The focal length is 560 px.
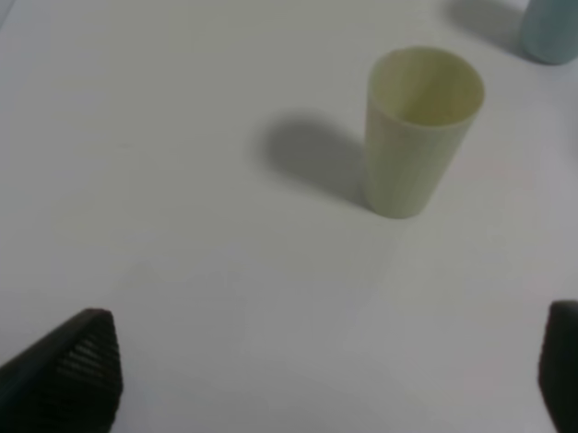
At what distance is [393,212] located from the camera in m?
0.369

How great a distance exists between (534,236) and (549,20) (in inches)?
7.63

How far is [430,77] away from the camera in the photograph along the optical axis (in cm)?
32.9

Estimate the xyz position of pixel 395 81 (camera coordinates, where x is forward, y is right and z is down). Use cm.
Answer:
(33.3, 6.3, -8.0)

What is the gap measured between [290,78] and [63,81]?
7.11 inches

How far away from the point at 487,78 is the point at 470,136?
75 mm

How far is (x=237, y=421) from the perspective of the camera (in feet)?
0.943

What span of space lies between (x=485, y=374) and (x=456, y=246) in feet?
0.283

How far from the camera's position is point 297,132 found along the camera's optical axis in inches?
16.64

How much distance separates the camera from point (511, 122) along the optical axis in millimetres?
439

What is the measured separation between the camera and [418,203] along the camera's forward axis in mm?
362

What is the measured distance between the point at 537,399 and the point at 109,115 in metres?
0.343

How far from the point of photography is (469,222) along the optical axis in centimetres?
37.5

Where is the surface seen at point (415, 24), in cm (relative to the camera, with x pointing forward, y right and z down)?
(51.5, 11.6, -17.6)

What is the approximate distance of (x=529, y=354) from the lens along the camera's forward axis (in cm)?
31.7

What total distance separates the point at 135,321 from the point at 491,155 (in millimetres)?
277

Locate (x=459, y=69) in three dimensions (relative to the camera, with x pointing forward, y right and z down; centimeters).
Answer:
(31.2, 9.4, -8.1)

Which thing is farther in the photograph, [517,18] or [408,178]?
[517,18]

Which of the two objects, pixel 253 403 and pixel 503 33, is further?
pixel 503 33

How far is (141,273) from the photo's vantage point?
1.116ft

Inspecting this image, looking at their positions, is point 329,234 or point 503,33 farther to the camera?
point 503,33
